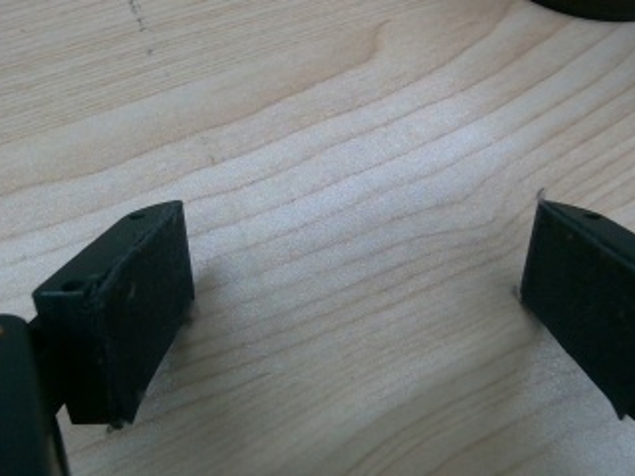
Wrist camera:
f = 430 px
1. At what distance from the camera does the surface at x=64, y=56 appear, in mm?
134 mm
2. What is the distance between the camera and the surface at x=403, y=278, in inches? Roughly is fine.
4 in
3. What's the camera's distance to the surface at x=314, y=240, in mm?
108 mm
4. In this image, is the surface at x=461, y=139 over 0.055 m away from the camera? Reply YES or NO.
YES
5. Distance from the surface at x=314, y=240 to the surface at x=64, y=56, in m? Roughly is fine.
0.10 m
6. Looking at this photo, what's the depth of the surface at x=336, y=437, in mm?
90 mm
